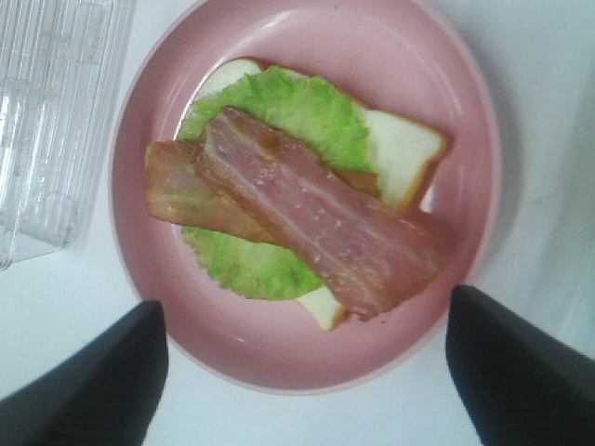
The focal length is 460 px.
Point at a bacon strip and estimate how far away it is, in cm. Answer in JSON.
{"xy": [375, 257], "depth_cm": 20.7}
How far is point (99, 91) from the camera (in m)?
0.31
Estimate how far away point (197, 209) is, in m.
0.25
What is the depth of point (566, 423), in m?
0.07
